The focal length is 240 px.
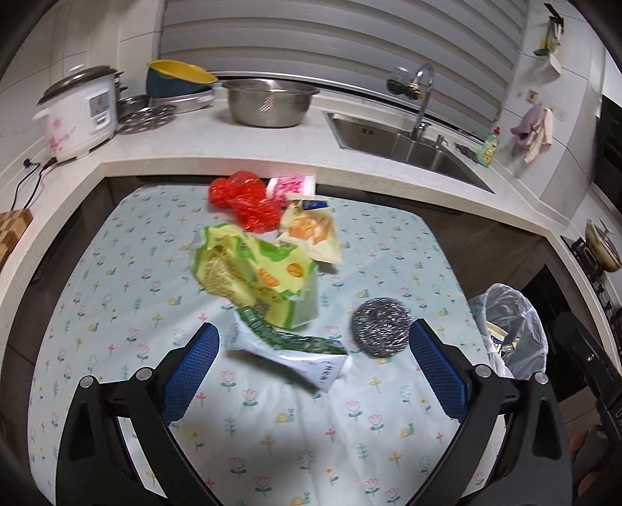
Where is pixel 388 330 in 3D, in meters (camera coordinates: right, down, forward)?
(0.087, 0.088, 0.253)

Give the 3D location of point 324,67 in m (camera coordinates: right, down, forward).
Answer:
(0.048, -0.744, 0.754)

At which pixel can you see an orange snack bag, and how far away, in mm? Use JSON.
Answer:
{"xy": [311, 230], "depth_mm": 353}

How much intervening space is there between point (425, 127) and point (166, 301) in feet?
3.403

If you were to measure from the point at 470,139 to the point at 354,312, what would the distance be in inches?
49.01

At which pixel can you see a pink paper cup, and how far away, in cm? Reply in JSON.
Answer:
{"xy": [292, 185], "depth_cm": 41.4}

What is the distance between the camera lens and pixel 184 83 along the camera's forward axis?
53.0cm

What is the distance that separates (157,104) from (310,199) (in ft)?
2.233

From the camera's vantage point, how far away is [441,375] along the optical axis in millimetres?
74

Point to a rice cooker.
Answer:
[78, 113]

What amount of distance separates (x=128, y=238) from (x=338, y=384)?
0.397 meters

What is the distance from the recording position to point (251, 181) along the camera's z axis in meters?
0.353

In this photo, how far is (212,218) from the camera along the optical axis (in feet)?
1.273

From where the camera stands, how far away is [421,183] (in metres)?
0.494

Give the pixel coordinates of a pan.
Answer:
(601, 245)

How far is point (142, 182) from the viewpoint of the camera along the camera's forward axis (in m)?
0.418

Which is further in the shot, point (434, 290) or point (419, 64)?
point (419, 64)

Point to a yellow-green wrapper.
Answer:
(249, 273)

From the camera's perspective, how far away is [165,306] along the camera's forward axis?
0.259 m

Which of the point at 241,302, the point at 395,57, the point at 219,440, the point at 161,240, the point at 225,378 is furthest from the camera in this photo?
the point at 395,57

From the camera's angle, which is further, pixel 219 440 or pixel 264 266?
pixel 264 266

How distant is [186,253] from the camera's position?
0.326 m

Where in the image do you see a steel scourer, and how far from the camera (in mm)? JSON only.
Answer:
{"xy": [381, 327], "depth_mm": 256}
